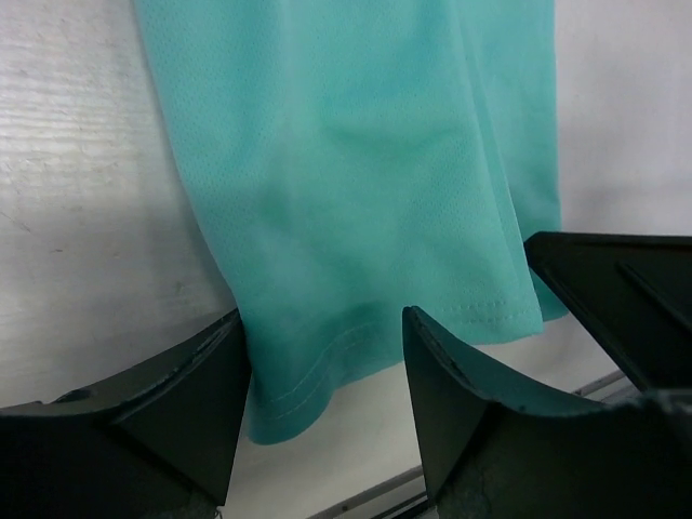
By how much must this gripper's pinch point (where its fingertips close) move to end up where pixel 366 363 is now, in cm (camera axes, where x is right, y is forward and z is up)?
(1.4, 2.2, -2.3)

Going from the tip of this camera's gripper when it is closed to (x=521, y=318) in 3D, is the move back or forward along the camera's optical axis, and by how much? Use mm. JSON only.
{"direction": "forward", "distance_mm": 22}

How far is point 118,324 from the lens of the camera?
0.129 m

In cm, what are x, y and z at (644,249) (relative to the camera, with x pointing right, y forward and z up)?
(11.0, 15.4, 0.6)

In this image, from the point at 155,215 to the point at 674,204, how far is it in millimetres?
385

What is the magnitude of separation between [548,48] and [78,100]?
0.711ft

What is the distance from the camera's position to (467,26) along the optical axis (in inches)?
7.22

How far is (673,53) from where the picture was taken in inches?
11.89

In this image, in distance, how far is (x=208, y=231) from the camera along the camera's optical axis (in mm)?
128

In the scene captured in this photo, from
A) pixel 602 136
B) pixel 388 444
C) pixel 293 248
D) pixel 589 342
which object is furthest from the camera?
pixel 589 342

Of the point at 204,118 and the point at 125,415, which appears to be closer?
the point at 125,415

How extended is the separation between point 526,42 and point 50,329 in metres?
0.234

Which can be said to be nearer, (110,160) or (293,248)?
(110,160)

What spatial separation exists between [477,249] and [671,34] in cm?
27.1

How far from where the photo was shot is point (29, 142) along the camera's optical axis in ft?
0.367

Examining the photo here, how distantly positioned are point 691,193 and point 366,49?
346 mm

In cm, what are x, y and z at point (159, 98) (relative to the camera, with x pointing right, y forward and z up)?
(-5.4, 12.3, 4.8)

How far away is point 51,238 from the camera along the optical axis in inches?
4.61

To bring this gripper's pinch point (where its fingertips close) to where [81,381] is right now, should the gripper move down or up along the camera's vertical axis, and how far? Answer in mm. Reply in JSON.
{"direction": "down", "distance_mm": 18}

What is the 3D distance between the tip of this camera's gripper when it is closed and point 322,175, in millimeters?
48

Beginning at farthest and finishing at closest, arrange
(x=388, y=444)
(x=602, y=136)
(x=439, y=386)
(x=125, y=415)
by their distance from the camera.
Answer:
(x=602, y=136) → (x=388, y=444) → (x=439, y=386) → (x=125, y=415)

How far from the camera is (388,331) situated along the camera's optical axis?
0.562 feet

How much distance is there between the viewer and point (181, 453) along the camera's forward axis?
82 millimetres

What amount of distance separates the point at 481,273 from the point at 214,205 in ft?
0.342

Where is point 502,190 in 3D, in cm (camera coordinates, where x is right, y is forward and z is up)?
(6.6, 17.6, 3.1)

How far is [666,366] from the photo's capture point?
142mm
